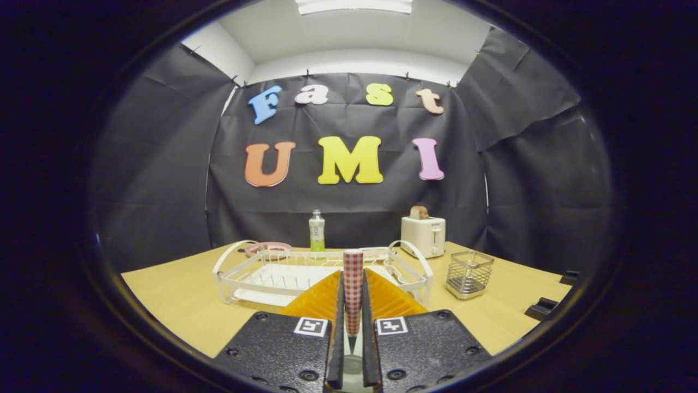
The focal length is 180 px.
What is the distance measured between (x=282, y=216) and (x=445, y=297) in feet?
2.65

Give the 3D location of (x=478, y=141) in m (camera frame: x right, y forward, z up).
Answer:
(0.847, 0.902, 0.463)

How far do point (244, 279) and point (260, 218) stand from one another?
560mm

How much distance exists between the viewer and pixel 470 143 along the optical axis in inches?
36.57

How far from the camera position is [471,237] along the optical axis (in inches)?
34.42

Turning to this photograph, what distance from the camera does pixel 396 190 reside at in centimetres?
89.5

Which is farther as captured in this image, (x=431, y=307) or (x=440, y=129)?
(x=440, y=129)

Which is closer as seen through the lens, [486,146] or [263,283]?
[263,283]

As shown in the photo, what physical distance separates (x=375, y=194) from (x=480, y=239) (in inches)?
29.67

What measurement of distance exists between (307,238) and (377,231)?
14.10 inches

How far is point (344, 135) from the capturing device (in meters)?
0.92

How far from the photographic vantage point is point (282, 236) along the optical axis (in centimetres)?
83.8

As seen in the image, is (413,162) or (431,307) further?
(413,162)

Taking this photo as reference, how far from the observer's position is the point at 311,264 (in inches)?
20.68

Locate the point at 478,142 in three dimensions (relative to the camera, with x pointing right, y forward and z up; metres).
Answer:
(0.845, 0.902, 0.453)

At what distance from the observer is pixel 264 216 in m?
0.83

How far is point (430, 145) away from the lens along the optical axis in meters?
0.93
